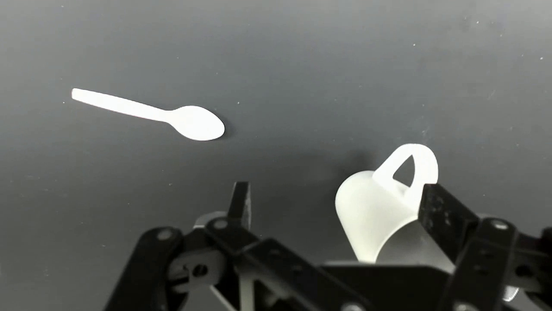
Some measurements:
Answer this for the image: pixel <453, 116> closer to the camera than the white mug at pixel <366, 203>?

No.

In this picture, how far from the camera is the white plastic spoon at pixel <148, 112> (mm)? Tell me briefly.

Estimated at 310 mm.

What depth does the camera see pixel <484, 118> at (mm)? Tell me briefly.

Around 336 mm.

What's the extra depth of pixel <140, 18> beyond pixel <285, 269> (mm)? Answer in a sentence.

That's about 203 mm.

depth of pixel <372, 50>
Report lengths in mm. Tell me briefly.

Depth: 311 mm.

